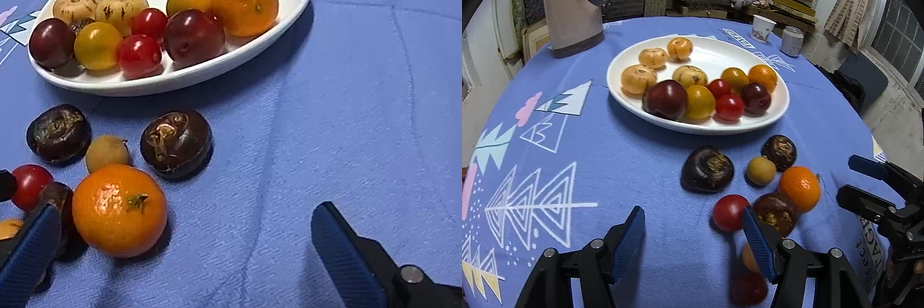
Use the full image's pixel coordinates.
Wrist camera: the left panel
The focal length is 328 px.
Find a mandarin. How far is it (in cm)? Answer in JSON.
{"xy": [119, 210], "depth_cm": 13.8}
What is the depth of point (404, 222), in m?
0.130
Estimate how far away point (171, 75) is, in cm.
18.6
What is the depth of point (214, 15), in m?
0.221
